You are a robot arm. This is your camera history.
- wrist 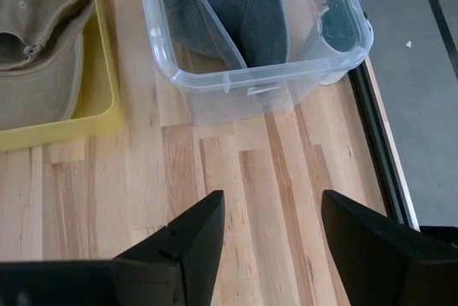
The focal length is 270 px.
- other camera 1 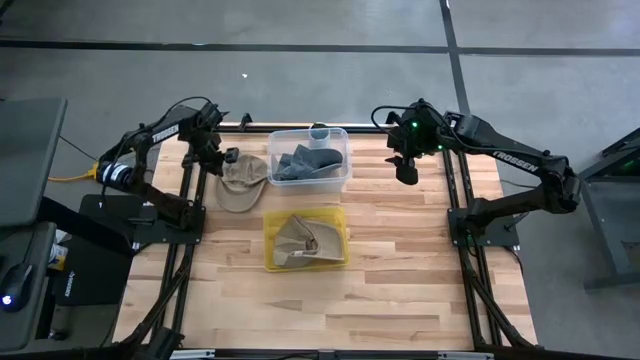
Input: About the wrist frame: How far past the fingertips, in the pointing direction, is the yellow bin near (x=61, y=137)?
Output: 19.6 cm along the approach axis.
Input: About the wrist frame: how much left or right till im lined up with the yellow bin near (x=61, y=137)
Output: 22.4 cm to the left, more or less.
